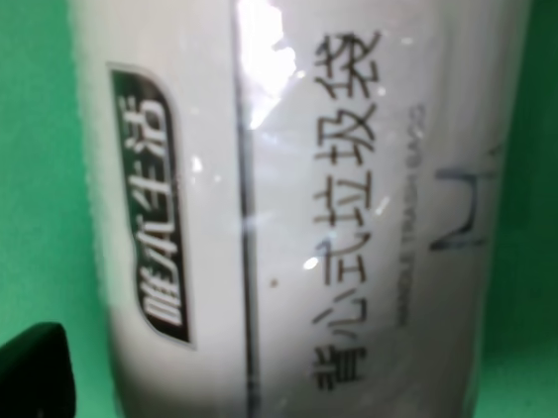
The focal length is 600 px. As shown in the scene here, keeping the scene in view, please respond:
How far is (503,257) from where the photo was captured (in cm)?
13.8

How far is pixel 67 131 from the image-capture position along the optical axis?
121mm

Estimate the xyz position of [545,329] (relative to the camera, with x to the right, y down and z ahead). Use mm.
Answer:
(65, 29, 146)

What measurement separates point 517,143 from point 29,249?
10.6cm

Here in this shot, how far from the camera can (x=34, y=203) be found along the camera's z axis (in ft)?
0.411

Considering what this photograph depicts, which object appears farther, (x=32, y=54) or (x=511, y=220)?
(x=511, y=220)

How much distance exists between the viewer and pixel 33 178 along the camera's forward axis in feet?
0.405

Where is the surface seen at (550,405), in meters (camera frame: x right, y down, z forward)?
(0.069, 0.050, 0.154)

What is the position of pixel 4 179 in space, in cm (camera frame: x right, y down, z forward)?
(-5.5, -0.6, 12.3)

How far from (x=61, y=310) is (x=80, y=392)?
23 mm

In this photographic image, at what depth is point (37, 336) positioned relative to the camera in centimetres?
10.2

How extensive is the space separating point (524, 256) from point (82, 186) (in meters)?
0.099

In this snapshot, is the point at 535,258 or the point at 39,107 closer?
the point at 39,107

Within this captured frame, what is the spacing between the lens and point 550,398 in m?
0.153

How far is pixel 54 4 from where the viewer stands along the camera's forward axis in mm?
112

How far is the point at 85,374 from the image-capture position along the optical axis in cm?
14.2

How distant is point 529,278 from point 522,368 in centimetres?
2.5

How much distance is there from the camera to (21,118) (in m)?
0.119

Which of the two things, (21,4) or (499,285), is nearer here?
(21,4)

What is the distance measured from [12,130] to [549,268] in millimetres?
120
